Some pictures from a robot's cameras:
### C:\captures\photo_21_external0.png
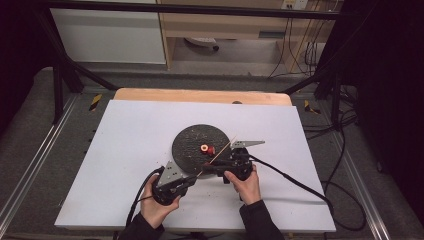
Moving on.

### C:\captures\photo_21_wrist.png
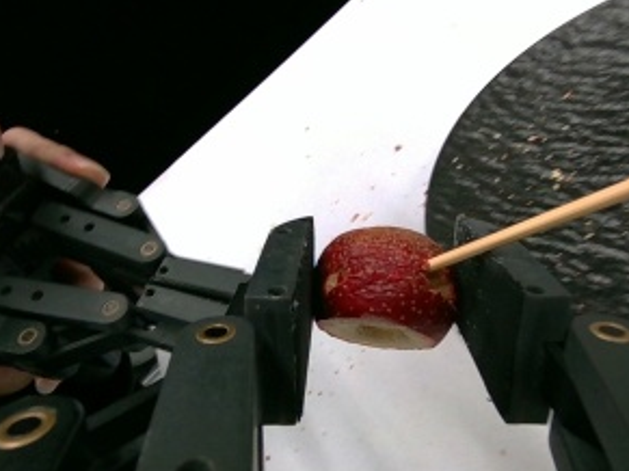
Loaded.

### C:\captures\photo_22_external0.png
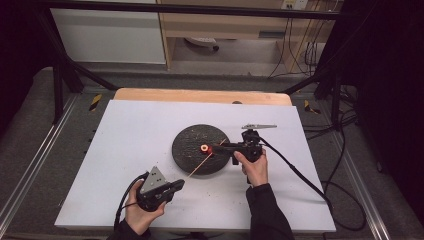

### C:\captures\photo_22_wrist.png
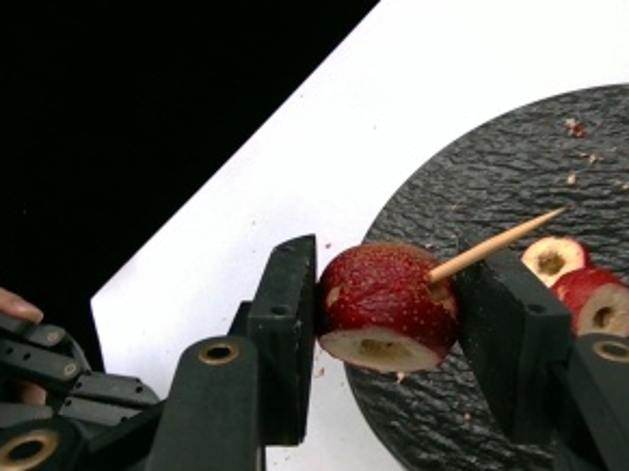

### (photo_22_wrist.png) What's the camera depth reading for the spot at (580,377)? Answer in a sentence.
It's roughly 6.1 centimetres from the lens.

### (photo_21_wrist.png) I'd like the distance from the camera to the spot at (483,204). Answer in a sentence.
The camera is 20.1 centimetres from the spot at (483,204).

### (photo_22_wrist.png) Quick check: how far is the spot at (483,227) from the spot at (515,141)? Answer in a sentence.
They're about 5.5 centimetres apart.

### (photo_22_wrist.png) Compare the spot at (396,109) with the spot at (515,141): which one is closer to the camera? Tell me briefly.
Looks like the spot at (515,141).

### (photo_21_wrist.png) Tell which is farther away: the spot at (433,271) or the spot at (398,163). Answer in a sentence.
I think the spot at (398,163).

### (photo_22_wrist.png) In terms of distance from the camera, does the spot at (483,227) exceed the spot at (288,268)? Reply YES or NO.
YES

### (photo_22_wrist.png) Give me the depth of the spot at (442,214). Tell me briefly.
Maybe 26.0 centimetres.

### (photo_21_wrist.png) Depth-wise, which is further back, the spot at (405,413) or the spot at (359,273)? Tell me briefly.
the spot at (405,413)

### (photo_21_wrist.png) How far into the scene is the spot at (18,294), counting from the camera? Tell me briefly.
Close to 14.3 centimetres.

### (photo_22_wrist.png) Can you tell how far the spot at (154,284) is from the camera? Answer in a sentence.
That's 47.4 centimetres.

